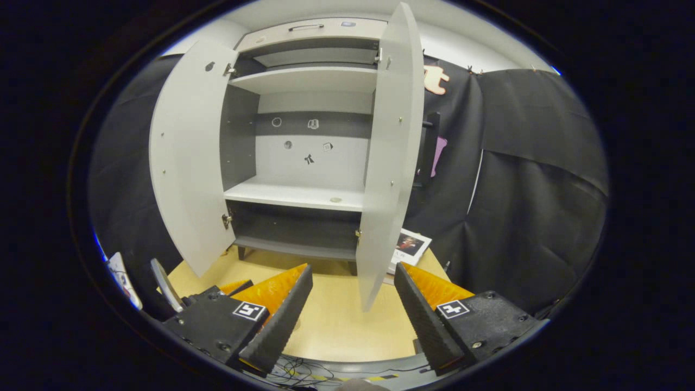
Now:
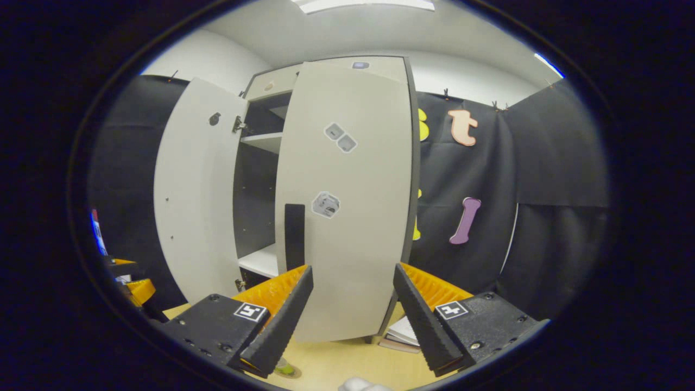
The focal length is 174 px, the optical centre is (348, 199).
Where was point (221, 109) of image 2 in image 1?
[216, 59]
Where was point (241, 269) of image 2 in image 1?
[227, 201]
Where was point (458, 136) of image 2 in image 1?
[429, 85]
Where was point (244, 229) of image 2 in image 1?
[228, 161]
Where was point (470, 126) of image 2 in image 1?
[441, 79]
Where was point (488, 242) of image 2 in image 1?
[454, 180]
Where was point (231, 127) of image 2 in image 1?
[222, 72]
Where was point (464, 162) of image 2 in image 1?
[432, 107]
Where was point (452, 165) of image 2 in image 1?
hidden
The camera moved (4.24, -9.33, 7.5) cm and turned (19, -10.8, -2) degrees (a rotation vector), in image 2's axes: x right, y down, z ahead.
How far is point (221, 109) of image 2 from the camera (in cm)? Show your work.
Match in image 1: (216, 59)
Lens distortion: too large to triangulate
Estimated depth ≈ 32.8 cm
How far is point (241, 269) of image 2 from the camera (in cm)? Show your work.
Match in image 1: (227, 201)
Lens distortion: too large to triangulate
Estimated depth ≈ 46.8 cm
